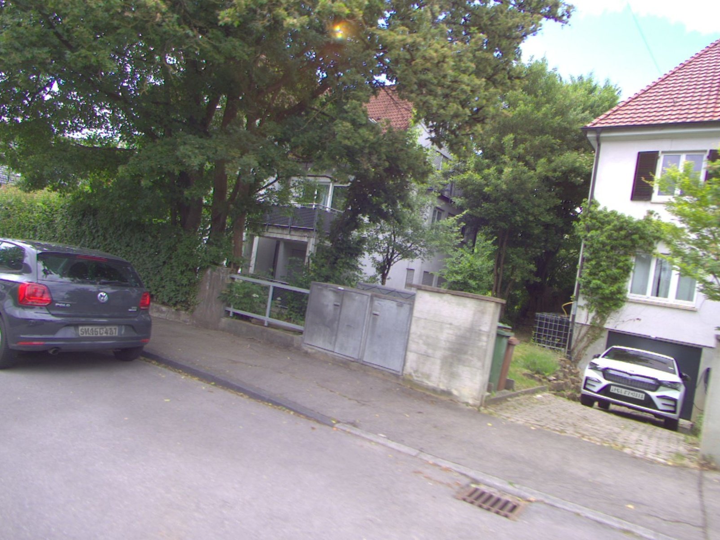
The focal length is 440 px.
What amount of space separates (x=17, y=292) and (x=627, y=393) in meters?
9.87

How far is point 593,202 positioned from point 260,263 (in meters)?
13.2

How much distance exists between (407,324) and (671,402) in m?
5.76

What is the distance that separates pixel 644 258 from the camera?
1347cm

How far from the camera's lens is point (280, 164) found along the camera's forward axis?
306 inches

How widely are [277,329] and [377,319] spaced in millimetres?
2450

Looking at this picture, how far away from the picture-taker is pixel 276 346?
8.06 m

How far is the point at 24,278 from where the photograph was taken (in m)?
5.21

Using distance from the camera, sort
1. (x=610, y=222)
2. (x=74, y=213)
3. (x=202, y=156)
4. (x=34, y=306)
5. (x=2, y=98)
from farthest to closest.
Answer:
(x=610, y=222)
(x=74, y=213)
(x=2, y=98)
(x=202, y=156)
(x=34, y=306)

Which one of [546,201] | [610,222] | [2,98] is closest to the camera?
[2,98]

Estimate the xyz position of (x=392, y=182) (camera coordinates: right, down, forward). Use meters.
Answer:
(0.80, -2.04, 10.82)

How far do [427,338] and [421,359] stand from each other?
0.31 m

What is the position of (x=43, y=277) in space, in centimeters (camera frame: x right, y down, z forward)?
(-350, 9, 518)

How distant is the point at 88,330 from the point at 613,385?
9.03 m

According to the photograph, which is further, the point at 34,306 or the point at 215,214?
the point at 215,214

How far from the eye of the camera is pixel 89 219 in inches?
449

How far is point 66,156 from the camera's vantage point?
892 centimetres

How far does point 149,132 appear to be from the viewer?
9552 millimetres

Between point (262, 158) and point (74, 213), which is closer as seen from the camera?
point (262, 158)

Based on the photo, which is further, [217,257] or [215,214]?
[215,214]

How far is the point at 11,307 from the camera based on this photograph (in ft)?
16.7

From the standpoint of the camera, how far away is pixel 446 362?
6.17 metres

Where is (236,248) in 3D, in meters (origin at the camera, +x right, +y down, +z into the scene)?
(-2.54, -0.44, 9.49)
